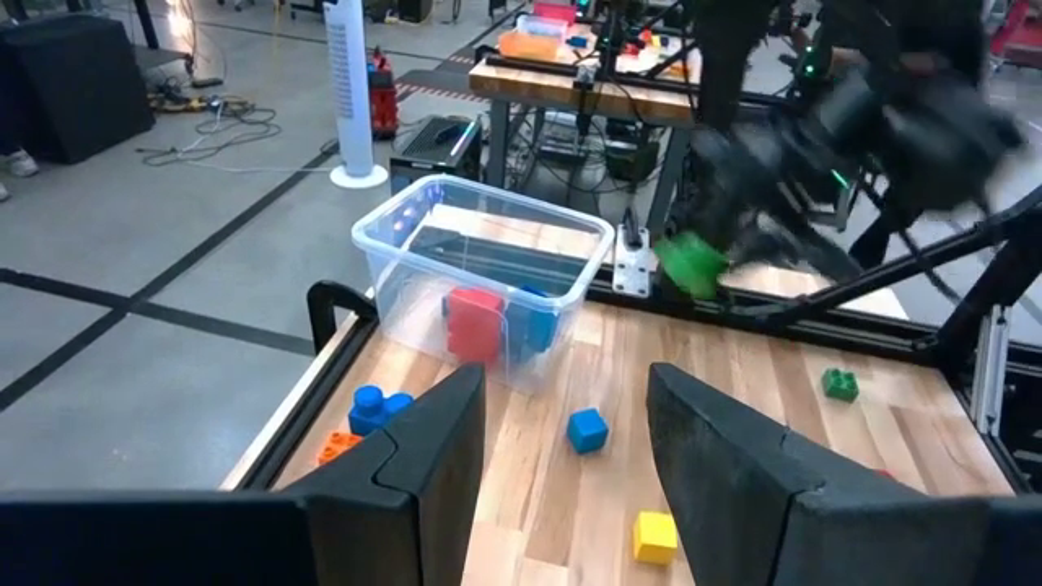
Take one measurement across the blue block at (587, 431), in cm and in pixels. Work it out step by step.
Actual size ≈ 4.1 cm
Edge pixels: (581, 410), (593, 449)
Size in the image = √((593 − 581)² + (449 − 410)²) = 41 px
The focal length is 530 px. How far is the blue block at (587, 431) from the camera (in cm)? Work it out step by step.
Depth = focal length × actual size ÷ size in the image = 530 × 4.1 ÷ 41 = 53.0 cm
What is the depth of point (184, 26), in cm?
420.2
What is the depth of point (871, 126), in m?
0.383
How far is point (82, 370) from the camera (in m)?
1.668
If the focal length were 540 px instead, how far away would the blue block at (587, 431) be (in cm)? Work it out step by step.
Depth = focal length × actual size ÷ size in the image = 540 × 4.1 ÷ 41 = 54.0 cm
